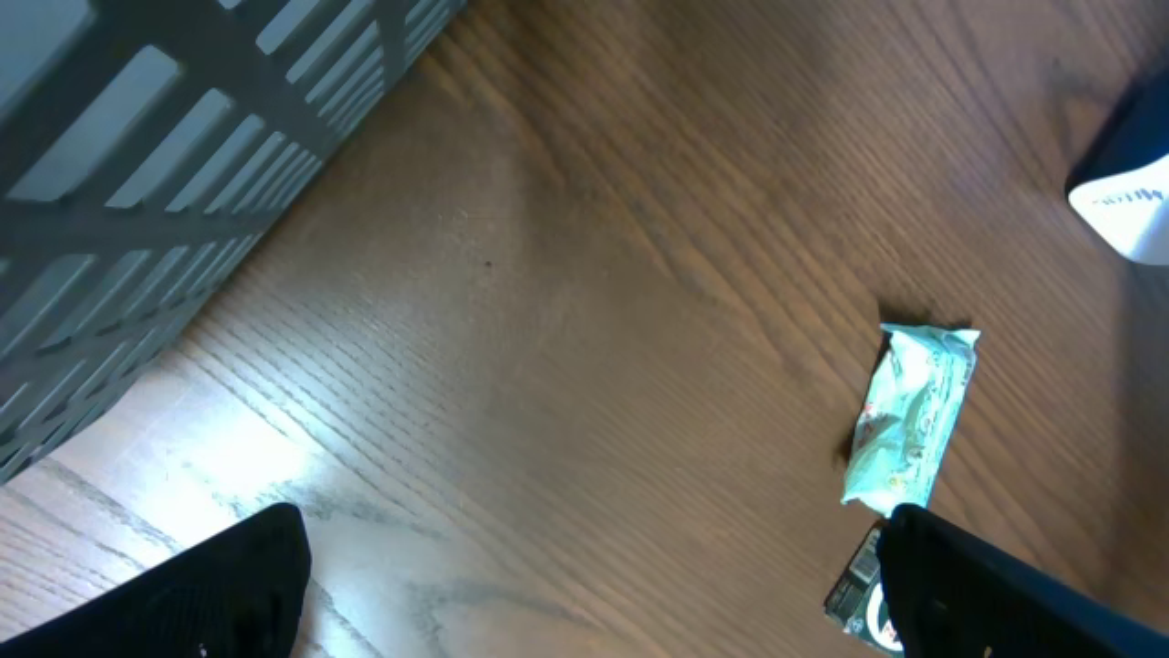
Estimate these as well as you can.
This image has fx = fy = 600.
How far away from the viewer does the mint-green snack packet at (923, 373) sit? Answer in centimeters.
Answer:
I'd say 33.2 cm.
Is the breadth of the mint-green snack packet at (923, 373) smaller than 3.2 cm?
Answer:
No
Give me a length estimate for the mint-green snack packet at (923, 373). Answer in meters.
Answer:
Best guess, 0.110 m.
